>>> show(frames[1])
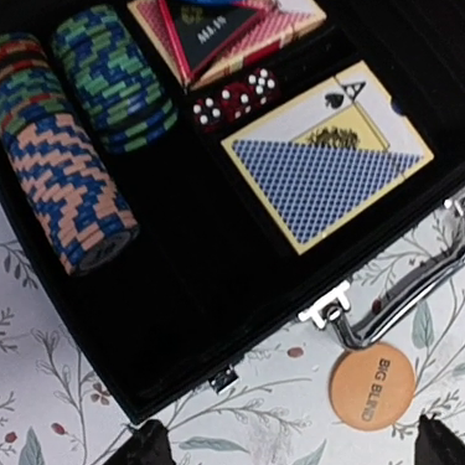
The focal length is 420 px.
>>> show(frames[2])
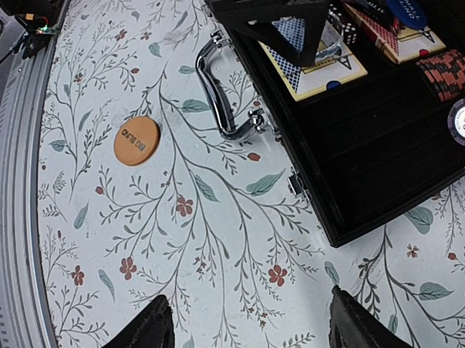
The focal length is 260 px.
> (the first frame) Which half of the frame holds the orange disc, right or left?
right
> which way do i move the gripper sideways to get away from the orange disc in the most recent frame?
right
